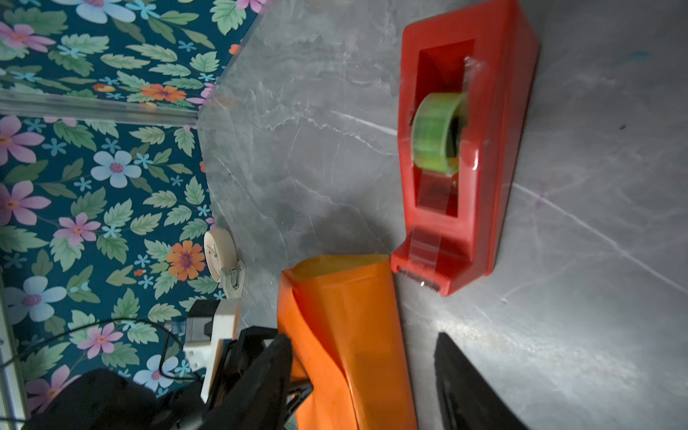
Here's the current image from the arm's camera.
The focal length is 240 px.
<question>Would the test x < width / 2 evaluate to true for the red tape dispenser?</question>
<answer>No.</answer>
<question>If this photo were printed as a transparency, would the red tape dispenser appear on the left or right when viewed face-up?</question>
<answer>Right.</answer>
